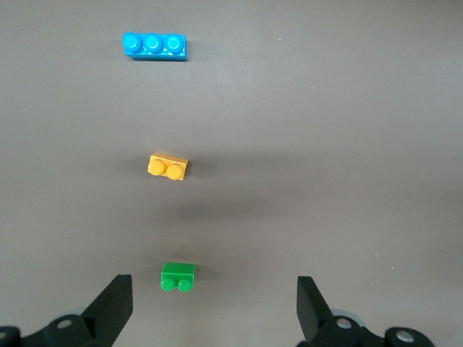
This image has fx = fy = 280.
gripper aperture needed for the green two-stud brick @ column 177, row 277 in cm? Looks like 6.4 centimeters.
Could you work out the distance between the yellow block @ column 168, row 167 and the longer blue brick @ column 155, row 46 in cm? Roughly 19.2 centimeters in a straight line.
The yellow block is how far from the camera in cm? It's 47.5 centimeters away.
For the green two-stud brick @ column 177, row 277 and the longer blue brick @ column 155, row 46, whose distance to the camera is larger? The farther one is the green two-stud brick.
